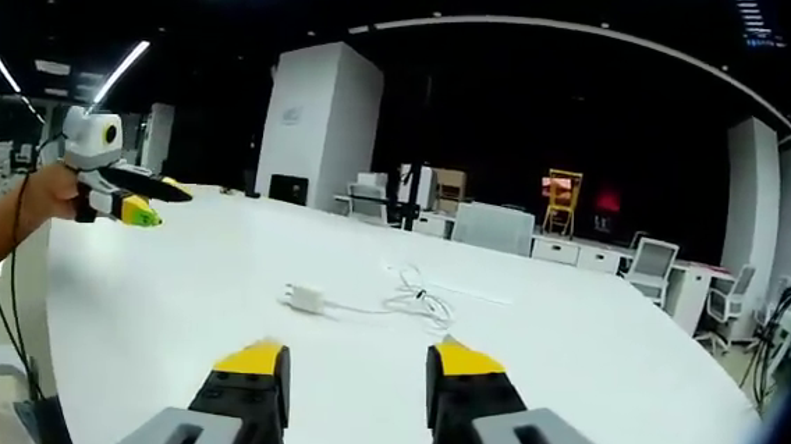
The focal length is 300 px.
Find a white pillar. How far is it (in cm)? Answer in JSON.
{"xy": [319, 128], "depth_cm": 291.5}
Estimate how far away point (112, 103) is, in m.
3.713
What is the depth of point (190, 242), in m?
0.527
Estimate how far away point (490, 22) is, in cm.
220.7
